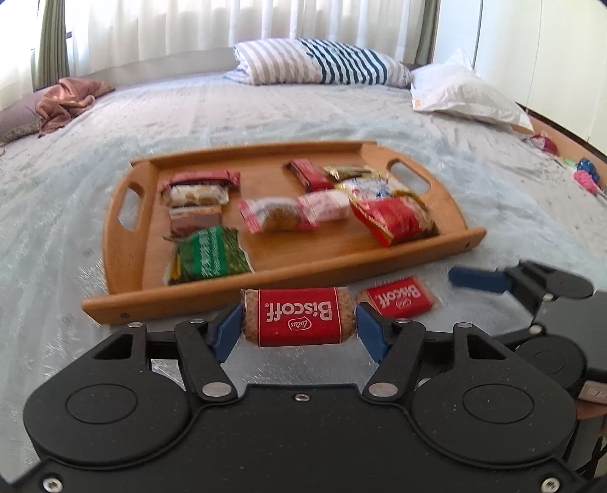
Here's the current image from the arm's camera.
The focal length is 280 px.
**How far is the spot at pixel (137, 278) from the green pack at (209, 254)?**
2.6 inches

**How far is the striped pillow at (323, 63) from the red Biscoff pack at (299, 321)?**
50.3 inches

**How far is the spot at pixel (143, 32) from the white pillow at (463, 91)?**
62.9 inches

